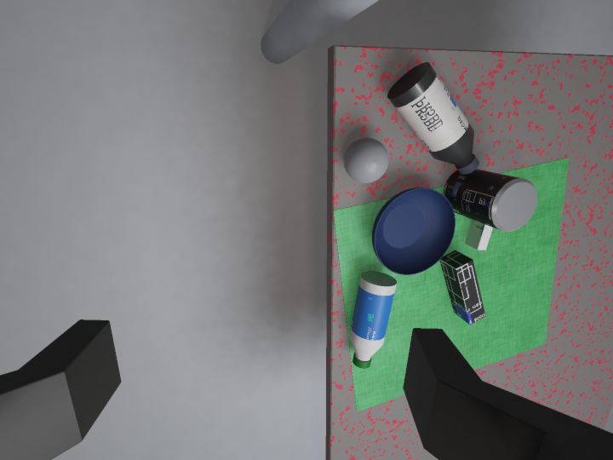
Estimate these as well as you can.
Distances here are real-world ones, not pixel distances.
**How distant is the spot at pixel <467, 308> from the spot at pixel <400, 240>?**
17.2 cm

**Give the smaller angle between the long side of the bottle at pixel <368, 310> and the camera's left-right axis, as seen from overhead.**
82°

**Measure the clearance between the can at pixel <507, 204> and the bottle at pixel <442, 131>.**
0.5 cm

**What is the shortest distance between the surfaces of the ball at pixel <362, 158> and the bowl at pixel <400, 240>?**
4.0 cm

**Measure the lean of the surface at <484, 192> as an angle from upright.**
0°

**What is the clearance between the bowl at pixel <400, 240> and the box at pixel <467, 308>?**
3.2 cm

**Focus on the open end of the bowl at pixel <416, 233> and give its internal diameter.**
13.4 cm

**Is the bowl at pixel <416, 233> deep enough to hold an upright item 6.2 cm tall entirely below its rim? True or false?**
False

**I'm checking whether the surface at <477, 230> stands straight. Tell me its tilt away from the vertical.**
0°

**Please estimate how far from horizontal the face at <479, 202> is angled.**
90°

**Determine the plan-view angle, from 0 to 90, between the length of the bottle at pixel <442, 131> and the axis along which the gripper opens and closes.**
43°

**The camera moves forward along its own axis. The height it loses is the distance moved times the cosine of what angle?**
24°

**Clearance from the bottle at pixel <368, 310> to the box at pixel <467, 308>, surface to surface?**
10.0 cm

